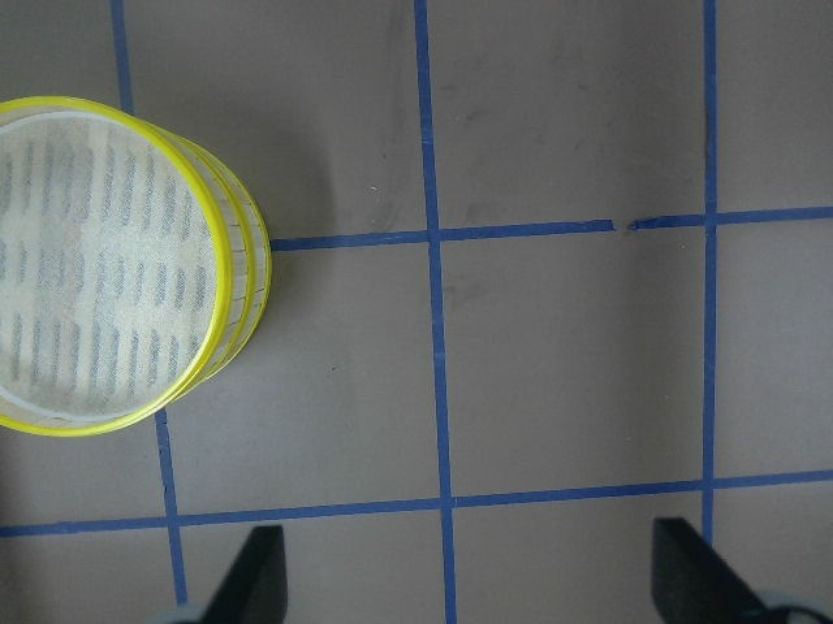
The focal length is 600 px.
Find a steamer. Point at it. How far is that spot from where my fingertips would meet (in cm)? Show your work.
Where the fingertips would meet: at (465, 534), depth: about 16.0 cm
Steamer: at (117, 260), depth: about 41.6 cm
Ahead = object depth - fingertip depth = 41.6 - 16.0 = 25.6 cm
Right of the fingertips: about -22.3 cm
Down from the fingertips: about -9.3 cm
Straight-line distance = sqrt(ahead^2 + right^2 + down^2) = sqrt(25.6^2 + (-22.3)^2 + (-9.3)^2) = 35.2 cm
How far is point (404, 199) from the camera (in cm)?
50.1
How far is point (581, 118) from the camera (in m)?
0.496
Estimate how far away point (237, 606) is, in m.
0.110
